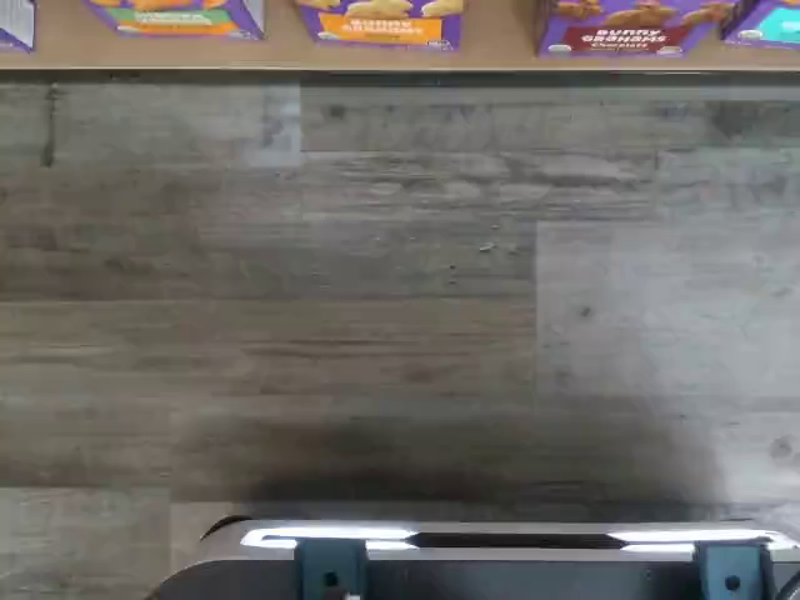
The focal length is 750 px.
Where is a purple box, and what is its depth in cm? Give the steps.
Location: (409, 24)
Edge pixels: (306, 25), (460, 25)
Apparent size = 460 - 306 = 154 px
Real size ~ 13.7 cm
Depth = focal length * real size / apparent size = 750 * 13.7 / 154 = 66.7 cm
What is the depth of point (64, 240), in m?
0.805
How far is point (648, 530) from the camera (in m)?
0.525
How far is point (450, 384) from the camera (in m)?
0.796
